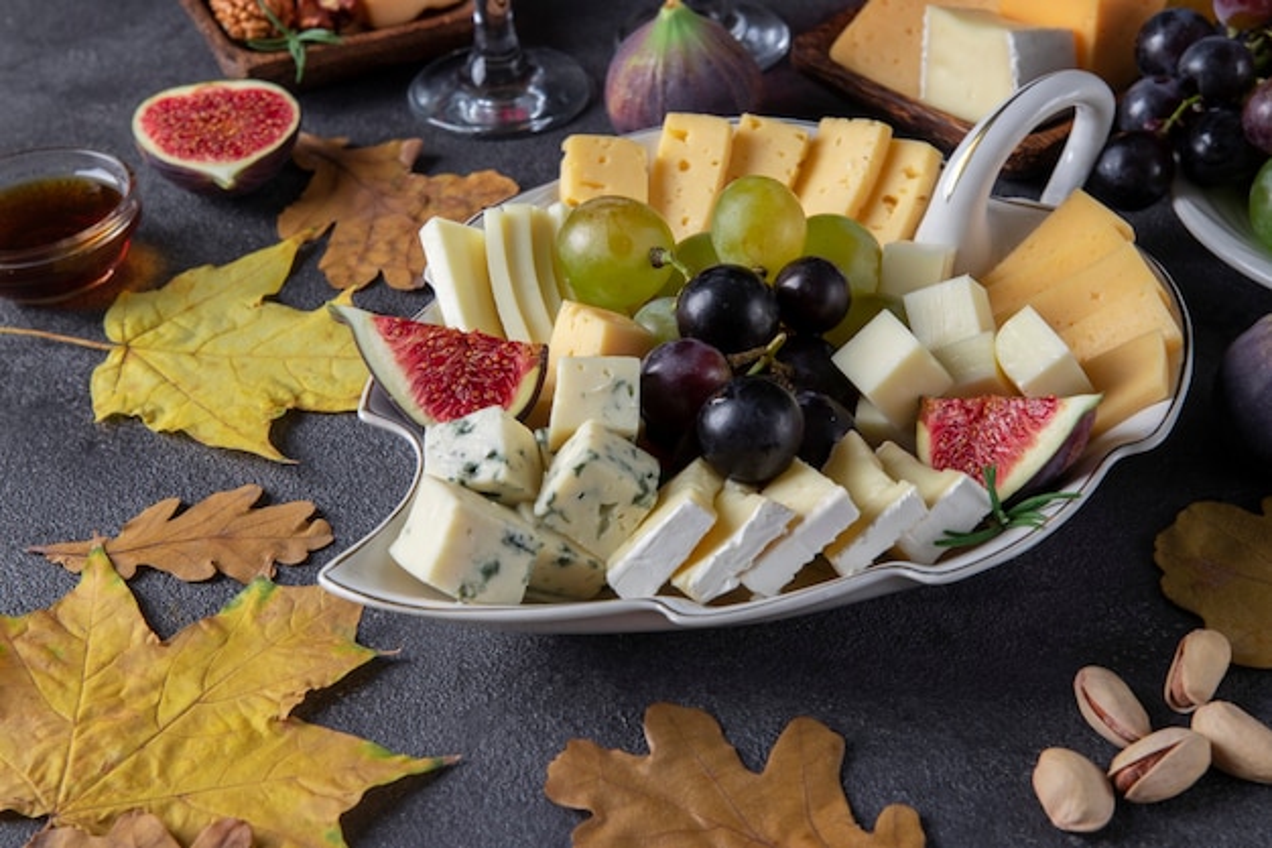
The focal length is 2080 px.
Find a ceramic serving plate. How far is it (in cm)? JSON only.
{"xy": [880, 578], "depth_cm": 51.7}
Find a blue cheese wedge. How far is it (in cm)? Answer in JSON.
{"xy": [466, 543], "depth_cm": 51.0}
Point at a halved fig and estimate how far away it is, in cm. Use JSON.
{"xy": [446, 367], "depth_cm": 57.9}
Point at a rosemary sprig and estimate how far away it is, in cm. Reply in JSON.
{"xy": [1004, 515], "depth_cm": 53.3}
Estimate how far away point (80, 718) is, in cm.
54.0
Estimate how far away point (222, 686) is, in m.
0.547
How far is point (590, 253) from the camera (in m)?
0.592
